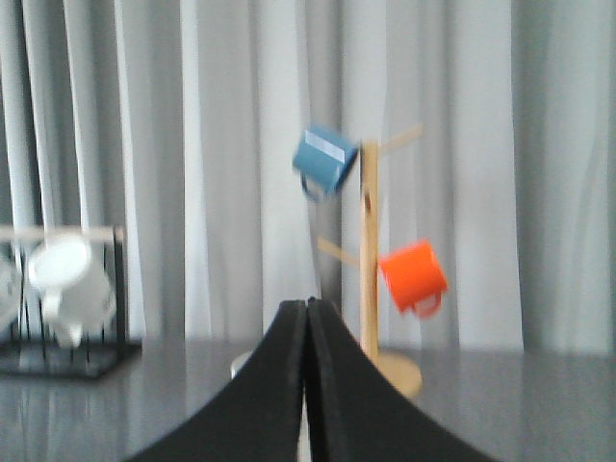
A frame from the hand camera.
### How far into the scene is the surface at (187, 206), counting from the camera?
The depth is 31.5 inches.

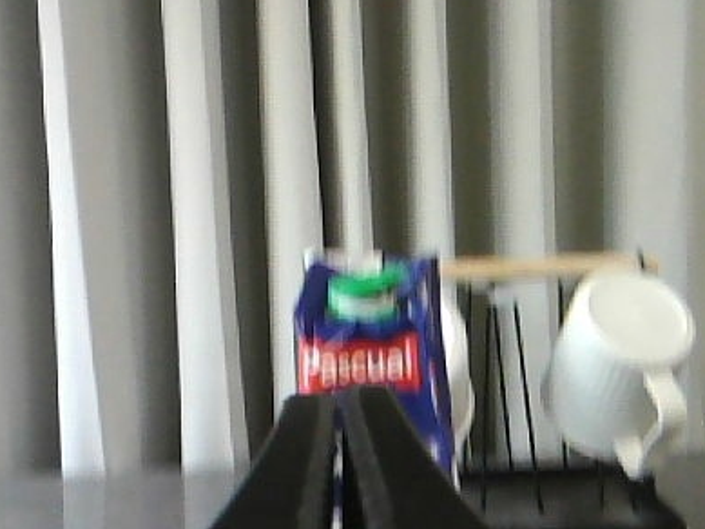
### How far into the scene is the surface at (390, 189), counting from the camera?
The depth is 30.4 inches.

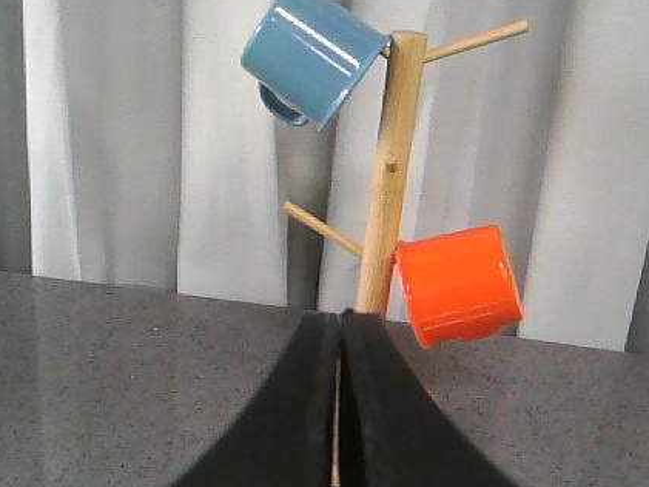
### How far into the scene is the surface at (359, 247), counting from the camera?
The depth is 20.3 inches.

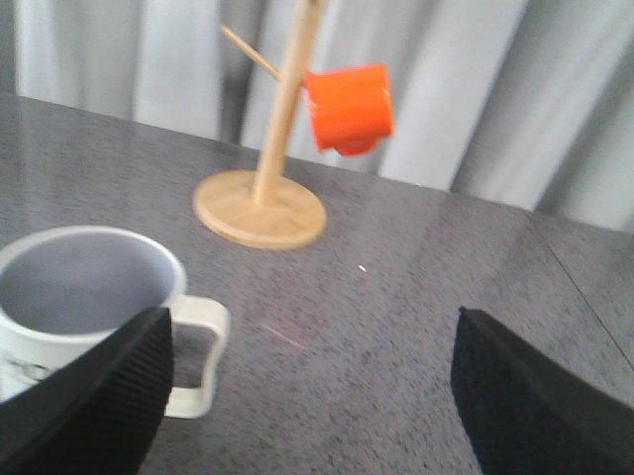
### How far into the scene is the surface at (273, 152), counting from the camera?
The depth is 18.0 inches.

